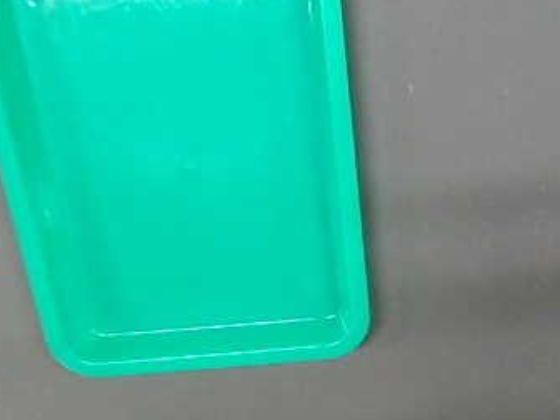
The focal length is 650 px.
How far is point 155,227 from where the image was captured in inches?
21.51

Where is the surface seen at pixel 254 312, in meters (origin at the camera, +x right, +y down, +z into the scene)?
(-0.021, 0.088, 0.556)

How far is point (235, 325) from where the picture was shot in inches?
22.08

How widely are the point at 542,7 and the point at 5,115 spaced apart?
40.2cm

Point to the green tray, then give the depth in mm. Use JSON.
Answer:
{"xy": [167, 144], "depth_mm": 526}

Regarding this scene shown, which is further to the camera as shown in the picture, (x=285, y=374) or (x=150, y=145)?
(x=285, y=374)

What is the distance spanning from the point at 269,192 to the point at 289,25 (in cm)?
12.9

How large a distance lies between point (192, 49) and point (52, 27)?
0.104m

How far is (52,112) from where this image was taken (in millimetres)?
531

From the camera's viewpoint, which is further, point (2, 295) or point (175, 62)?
point (2, 295)

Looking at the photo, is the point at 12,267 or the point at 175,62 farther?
the point at 12,267

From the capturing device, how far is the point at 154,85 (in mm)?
515

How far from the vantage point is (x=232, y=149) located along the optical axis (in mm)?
520

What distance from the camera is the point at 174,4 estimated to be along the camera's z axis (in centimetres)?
49.7

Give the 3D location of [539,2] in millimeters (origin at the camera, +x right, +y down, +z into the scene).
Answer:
(191, -154, 461)

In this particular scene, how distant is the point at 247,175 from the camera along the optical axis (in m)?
0.524

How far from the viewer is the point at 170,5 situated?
49.8 centimetres

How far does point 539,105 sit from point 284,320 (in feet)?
0.896
